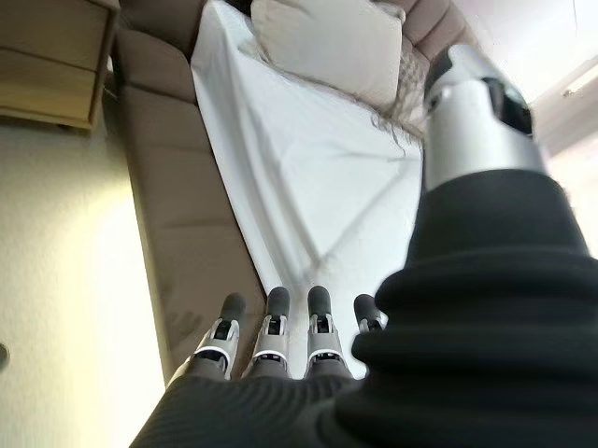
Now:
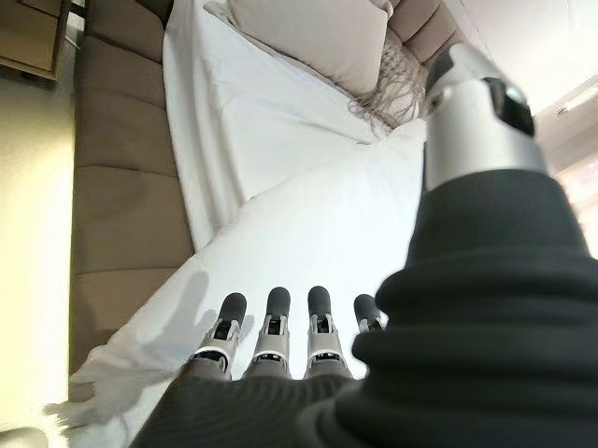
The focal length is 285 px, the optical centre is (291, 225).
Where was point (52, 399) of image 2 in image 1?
hidden
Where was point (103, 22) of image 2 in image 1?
[138, 70]
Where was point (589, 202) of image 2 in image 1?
[591, 178]
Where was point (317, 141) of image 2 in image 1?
[359, 172]
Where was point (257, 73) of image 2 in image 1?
[296, 111]
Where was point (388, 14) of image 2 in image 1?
[401, 21]
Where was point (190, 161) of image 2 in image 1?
[246, 208]
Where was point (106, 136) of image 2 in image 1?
[168, 195]
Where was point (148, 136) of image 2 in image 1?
[203, 187]
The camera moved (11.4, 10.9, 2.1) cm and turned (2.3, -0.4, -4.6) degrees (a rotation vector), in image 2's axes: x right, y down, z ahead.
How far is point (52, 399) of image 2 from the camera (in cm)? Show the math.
In image 1: hidden, so can't triangulate
Depth ≈ 46.1 cm
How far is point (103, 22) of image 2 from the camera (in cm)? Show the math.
In image 1: (138, 70)
Lens distortion: small
With the camera's turn undone = (138, 70) rotated by (-2.3, 0.4, 4.6) degrees = (156, 74)
Shift in x = 156 − 103 = 53 px
Pixels from centre = 156 − 291 = -135 px
Depth = (focal length × move right − pixels from centre × move ahead) ÷ shift = (285 × 11.4 − (-135) × 2.1) ÷ 53 = (3249 − (-283.5)) ÷ 53 = 3532.5 ÷ 53 = 66.7 cm
